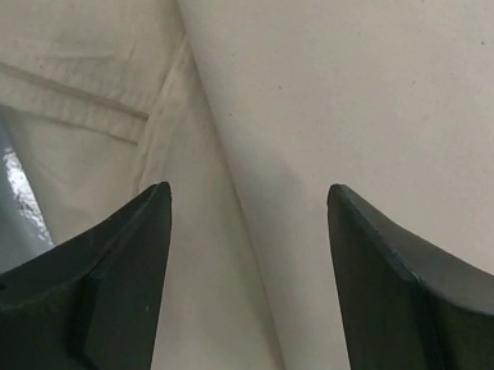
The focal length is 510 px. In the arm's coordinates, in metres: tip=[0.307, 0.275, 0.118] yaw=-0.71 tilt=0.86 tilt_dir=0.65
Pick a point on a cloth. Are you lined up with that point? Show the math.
Cloth: at (364, 63)
Spot straight below the gripper: (227, 181)
Error right in the picture ≈ 0.049 m
Error up in the picture ≈ 0.043 m
Picture right, in the arm's axes = (cos(yaw), sin(yaw)) = (cos(-0.71), sin(-0.71)) = (0.758, -0.652)
Picture up, in the arm's axes = (-sin(yaw), cos(yaw)) = (0.652, 0.758)
Move = error right × picture right + error up × picture up = 0.049 × (0.758, -0.652) + 0.043 × (0.652, 0.758) = (0.065, 0.001) m
New position = tip + move = (0.307, 0.275) + (0.065, 0.001) = (0.372, 0.276) m
Distance to move = √(0.065² + 0.001²) = 0.065 m
Lined up (within 0.02 m)? 0.065 ≥ 0.02, so no
